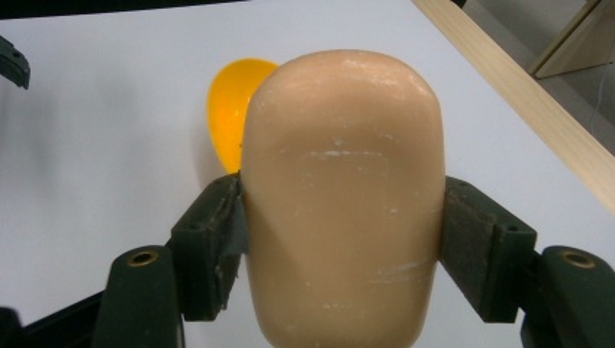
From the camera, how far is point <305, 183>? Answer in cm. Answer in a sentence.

The camera is separated from point <305, 183> by 7.8 centimetres.

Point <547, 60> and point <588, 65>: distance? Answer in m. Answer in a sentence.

Between point <547, 60> and point <588, 65>, the distance is 0.224 metres.

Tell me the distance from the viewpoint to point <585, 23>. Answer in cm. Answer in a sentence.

The estimated depth of point <585, 23> from the camera is 106.1 centimetres.

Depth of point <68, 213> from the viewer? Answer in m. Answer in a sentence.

The camera is separated from point <68, 213> by 0.217 metres.

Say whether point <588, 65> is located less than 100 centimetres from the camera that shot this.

No

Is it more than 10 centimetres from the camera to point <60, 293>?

Yes

